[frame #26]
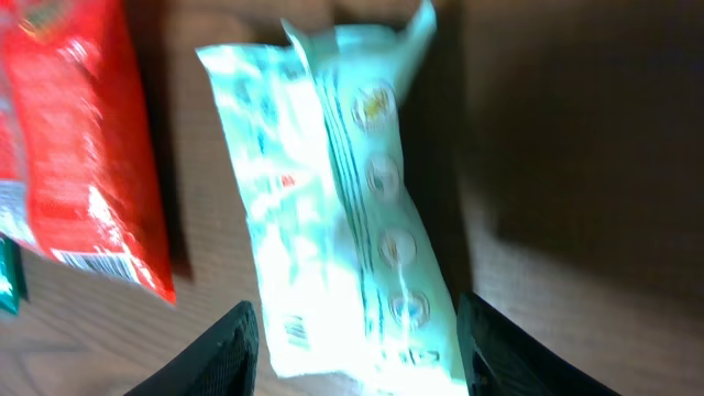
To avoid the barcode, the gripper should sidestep right.
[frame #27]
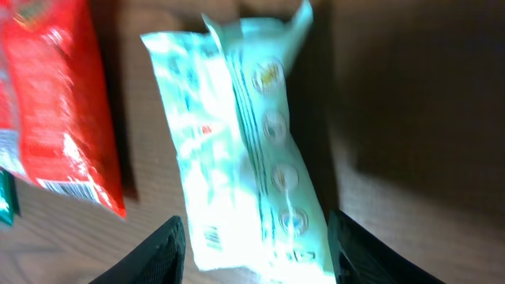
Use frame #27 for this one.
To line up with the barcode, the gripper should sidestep left.
